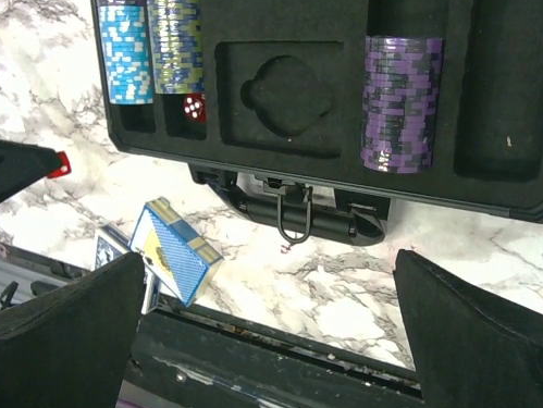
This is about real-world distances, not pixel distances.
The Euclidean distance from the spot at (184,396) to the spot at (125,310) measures 432 millimetres.
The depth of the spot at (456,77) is 206 millimetres.
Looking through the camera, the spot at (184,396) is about 511 millimetres away.
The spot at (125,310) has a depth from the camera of 132 millimetres.
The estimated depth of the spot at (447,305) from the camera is 99 millimetres.
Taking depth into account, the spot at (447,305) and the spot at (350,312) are 260 millimetres apart.
